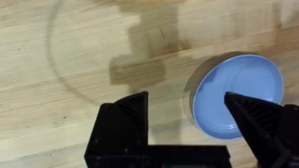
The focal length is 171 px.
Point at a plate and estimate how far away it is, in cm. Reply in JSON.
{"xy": [238, 88], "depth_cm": 33.5}
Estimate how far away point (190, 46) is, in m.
0.308
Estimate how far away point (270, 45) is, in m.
0.322
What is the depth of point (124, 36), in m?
0.291
